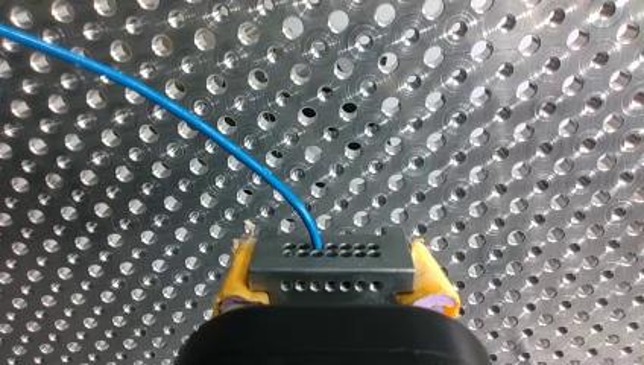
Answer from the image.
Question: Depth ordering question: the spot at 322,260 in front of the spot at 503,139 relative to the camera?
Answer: yes

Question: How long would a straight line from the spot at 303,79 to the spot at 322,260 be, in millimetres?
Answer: 119

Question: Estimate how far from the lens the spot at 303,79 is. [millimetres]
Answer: 211

